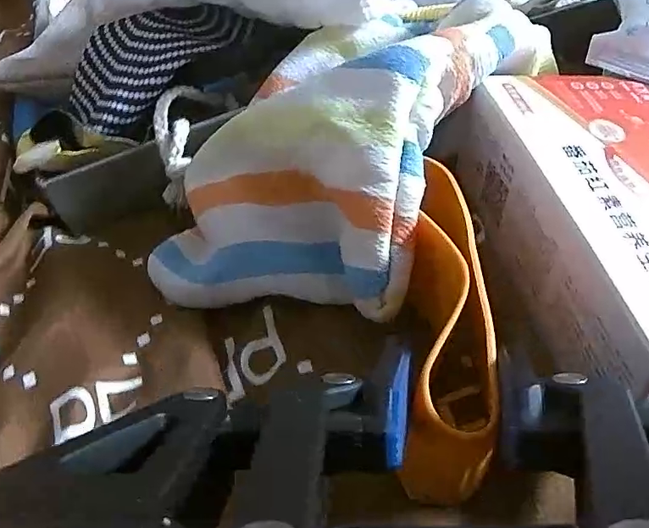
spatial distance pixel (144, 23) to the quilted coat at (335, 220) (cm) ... No quilted coat in view.
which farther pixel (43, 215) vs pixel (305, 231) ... pixel (43, 215)
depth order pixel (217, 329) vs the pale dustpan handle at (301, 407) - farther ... Can't see any pale dustpan handle.
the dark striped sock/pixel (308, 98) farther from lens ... dark striped sock
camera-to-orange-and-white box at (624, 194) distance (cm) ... 17.4
